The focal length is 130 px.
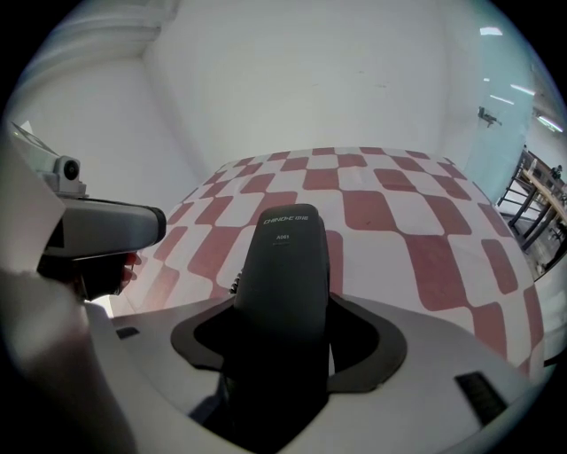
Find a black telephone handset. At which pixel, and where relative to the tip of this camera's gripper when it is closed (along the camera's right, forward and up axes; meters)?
(283, 266), offset (0.006, -0.022, 0.028)

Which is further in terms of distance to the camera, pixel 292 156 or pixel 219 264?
pixel 292 156

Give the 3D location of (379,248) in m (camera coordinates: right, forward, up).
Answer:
(0.099, 0.123, -0.022)

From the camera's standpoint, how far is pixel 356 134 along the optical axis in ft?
2.267

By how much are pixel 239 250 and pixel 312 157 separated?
30.0 centimetres

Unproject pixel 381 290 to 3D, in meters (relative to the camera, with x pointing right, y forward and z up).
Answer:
(0.085, 0.097, -0.055)

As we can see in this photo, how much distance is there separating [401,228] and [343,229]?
0.074m

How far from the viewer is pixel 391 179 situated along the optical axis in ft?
0.652

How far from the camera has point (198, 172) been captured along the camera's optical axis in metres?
1.180

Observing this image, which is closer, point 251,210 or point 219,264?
point 219,264

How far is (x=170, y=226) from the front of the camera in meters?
0.262

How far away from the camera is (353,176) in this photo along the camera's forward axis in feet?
0.739

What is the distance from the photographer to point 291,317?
65 millimetres

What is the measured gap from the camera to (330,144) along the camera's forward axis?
78.4 cm

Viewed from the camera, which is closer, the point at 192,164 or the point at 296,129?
the point at 296,129

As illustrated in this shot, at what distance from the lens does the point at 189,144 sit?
957 millimetres

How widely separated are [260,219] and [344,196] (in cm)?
14.1

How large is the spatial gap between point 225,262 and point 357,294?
5.84 inches
